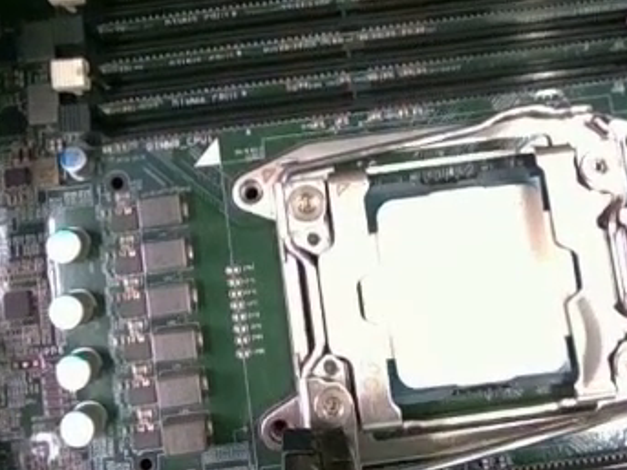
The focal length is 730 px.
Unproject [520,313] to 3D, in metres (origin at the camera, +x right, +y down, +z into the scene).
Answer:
(0.046, 0.017, 0.168)

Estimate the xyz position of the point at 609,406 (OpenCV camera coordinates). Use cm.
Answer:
(6.8, 3.9, 17.4)

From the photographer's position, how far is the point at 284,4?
17.4cm

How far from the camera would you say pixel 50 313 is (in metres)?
0.165

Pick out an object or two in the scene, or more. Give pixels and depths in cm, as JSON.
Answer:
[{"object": "cpu cover", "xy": [317, 264], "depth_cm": 16.9}]

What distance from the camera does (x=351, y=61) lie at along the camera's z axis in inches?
6.86

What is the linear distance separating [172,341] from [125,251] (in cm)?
2.5

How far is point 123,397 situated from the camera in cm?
17.2

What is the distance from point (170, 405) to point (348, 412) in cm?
4.0

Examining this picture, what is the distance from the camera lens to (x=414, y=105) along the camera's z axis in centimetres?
17.5

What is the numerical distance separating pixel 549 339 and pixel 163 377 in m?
0.087

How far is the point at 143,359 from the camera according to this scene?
0.172 m

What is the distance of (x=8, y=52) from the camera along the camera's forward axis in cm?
17.3

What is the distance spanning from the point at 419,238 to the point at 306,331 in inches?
1.33

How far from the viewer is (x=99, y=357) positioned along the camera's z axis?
172 millimetres
